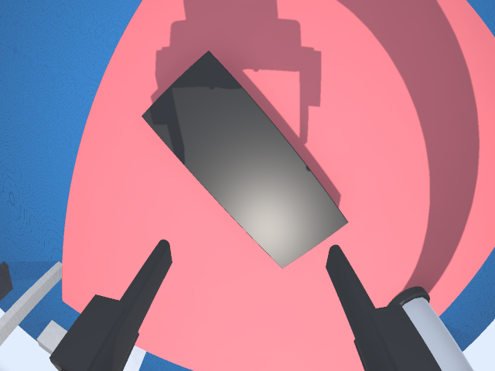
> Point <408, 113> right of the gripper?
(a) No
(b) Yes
b
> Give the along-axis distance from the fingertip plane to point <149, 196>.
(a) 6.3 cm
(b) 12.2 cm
b
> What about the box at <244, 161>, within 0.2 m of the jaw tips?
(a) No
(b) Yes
b
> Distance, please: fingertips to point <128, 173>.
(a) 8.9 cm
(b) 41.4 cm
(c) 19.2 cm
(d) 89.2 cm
c
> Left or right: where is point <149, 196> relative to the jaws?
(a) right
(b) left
b
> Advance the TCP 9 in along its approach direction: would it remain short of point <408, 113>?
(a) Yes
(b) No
b
